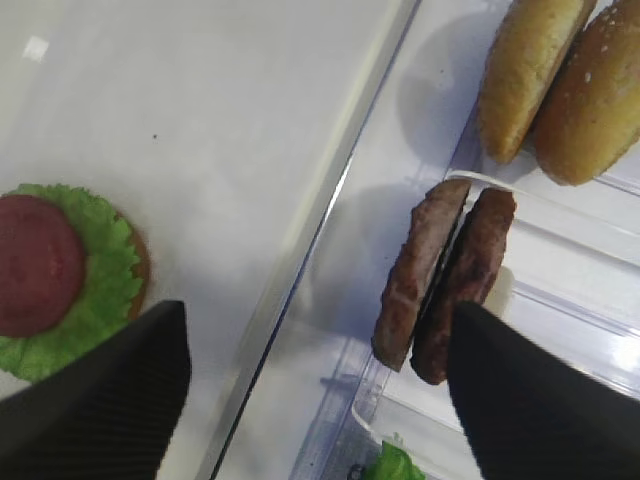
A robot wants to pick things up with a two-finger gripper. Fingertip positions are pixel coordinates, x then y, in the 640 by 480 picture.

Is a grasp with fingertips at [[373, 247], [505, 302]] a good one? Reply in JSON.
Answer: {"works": true}

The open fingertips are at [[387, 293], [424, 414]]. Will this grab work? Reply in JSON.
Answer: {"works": false, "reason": "finger_hits_object"}

